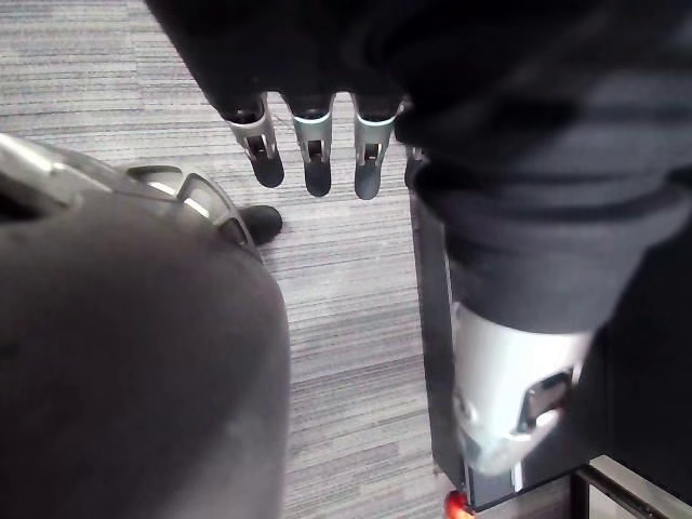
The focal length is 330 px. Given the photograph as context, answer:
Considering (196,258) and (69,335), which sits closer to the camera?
(69,335)

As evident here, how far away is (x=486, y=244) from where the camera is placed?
0.230 ft

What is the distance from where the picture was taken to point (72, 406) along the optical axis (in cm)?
7.7

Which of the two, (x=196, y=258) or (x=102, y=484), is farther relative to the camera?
(x=196, y=258)

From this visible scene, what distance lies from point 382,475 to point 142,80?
2.776ft

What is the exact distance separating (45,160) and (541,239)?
0.188m

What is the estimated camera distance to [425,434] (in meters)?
0.701

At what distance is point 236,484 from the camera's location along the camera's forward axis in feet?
0.359

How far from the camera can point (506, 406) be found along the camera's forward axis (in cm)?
8.8

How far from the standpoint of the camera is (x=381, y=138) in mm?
141

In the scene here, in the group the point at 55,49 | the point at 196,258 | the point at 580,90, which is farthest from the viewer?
the point at 55,49

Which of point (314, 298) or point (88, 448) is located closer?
point (88, 448)

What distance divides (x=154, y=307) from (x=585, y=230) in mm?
122

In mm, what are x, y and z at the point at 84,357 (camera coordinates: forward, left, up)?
(85, 70, -23)

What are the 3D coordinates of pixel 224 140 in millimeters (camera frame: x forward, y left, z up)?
(570, 228, 224)

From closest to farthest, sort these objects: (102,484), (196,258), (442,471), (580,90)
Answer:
(580,90) → (102,484) → (196,258) → (442,471)

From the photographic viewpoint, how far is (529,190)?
60 millimetres

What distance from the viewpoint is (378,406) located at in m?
0.671

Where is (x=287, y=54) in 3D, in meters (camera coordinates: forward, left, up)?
(0.078, 0.016, 0.051)

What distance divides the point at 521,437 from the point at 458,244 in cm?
6.0

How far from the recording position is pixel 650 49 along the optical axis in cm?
4.5

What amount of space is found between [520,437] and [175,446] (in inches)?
3.80
